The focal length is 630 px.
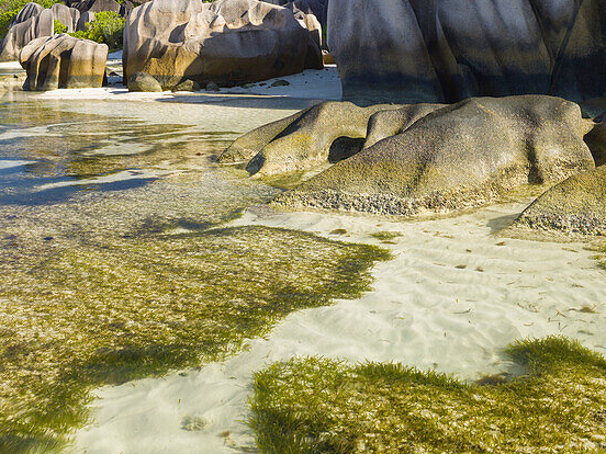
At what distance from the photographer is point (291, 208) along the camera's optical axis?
5.40m

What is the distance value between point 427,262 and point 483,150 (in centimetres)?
209

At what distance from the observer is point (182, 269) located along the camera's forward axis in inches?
159

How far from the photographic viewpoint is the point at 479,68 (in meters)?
11.5

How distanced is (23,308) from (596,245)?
3.52 m

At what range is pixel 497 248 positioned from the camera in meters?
4.15

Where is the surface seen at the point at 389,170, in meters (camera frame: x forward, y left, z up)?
(5.42, -0.76, 0.50)

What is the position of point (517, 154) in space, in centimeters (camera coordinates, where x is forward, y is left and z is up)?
(581, -206, 70)

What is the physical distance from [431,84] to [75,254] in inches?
373

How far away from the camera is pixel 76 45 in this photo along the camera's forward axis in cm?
2435

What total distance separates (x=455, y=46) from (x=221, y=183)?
7125 mm

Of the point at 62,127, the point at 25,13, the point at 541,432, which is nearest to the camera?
the point at 541,432

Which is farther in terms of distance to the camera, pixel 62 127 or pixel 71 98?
pixel 71 98

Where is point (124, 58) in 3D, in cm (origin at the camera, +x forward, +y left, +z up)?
(2237, 619, 596)

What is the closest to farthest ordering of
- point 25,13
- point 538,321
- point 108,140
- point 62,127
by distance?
point 538,321 < point 108,140 < point 62,127 < point 25,13

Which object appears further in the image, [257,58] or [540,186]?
[257,58]

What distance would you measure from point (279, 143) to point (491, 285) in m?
4.13

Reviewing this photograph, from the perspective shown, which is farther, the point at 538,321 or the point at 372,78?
the point at 372,78

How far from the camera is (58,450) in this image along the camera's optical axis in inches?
90.1

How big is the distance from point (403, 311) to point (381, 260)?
0.86 meters

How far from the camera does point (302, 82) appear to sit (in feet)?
70.4

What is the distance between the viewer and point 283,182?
21.6ft

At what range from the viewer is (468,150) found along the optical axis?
556cm
